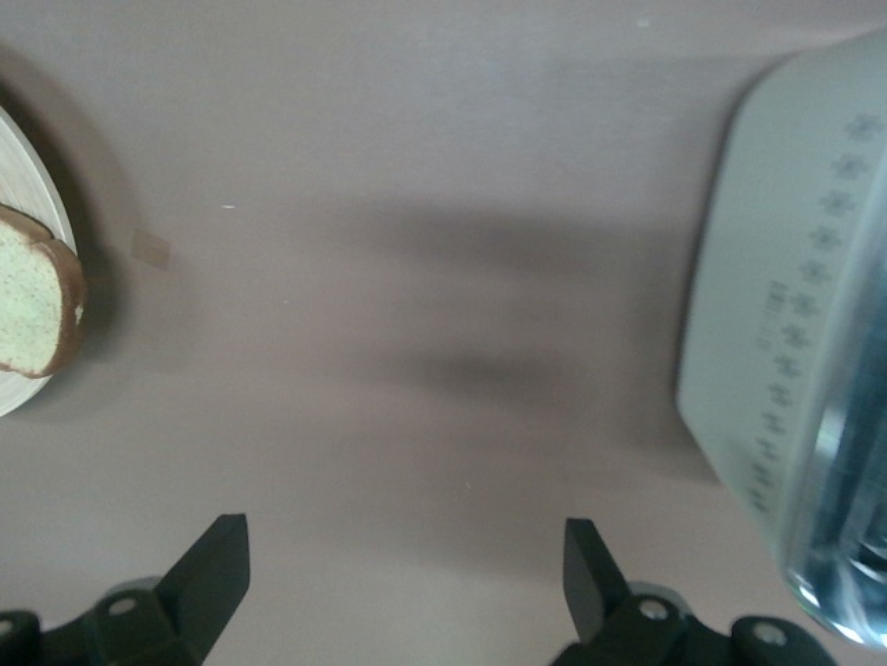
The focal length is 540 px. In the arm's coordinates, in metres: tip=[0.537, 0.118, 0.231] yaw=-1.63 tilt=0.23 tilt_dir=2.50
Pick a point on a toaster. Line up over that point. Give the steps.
Toaster: pixel (783, 348)
Where the gripper would land: (470, 319)
Gap right in the image ≈ 0.145 m
Gap up in the image ≈ 0.031 m (as if seen from straight overhead; perspective puts the point's pixel below the landing spot)
Image right, in the arm's axes = (cos(yaw), sin(yaw)) = (cos(-1.63), sin(-1.63)) = (-0.059, -0.998)
Image up, in the arm's axes = (-sin(yaw), cos(yaw)) = (0.998, -0.059)
Move = gap right × image right + gap up × image up = 0.145 × (-0.059, -0.998) + 0.031 × (0.998, -0.059) = (0.022, -0.147) m
Target = tip + move = (0.537, 0.118) + (0.022, -0.147) = (0.559, -0.029) m
Length of the move = √(0.022² + (-0.147)²) = 0.149 m
Lined up already (within 0.02 m)? 0.149 ≥ 0.02, so no
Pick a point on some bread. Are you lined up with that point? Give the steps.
Bread: pixel (35, 312)
Where the gripper would land: (470, 319)
Gap right in the image ≈ -0.300 m
Gap up in the image ≈ 0.013 m
Image right, in the arm's axes = (cos(yaw), sin(yaw)) = (cos(-1.63), sin(-1.63)) = (-0.059, -0.998)
Image up, in the arm's axes = (-sin(yaw), cos(yaw)) = (0.998, -0.059)
Move = gap right × image right + gap up × image up = -0.300 × (-0.059, -0.998) + 0.013 × (0.998, -0.059) = (0.031, 0.299) m
Target = tip + move = (0.537, 0.118) + (0.031, 0.299) = (0.568, 0.417) m
Length of the move = √(0.031² + 0.299²) = 0.301 m
Lined up (within 0.02 m)? 0.301 ≥ 0.02, so no
